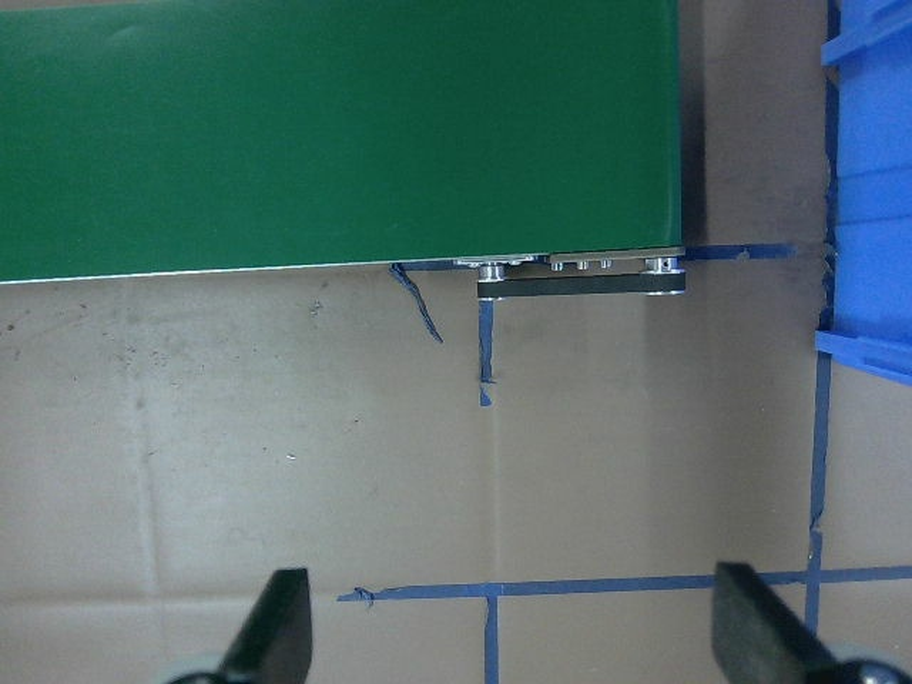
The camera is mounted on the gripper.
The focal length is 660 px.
> How long is a straight line from the fingertips to the blue bin near (869, 338)?
A: 34.2 cm
B: 96.4 cm
C: 161.8 cm
D: 57.4 cm
A
